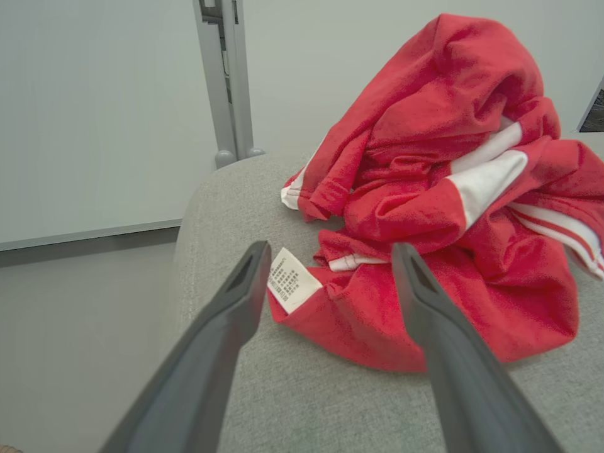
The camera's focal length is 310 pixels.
Depth estimate for the red clothing seen at (453, 207), please. -> about 0.135 m
which one is more distant pixel (594, 83) or pixel (150, 184) -> pixel (594, 83)
Please report the distance between the lens and pixel (162, 105). -> about 0.583 m
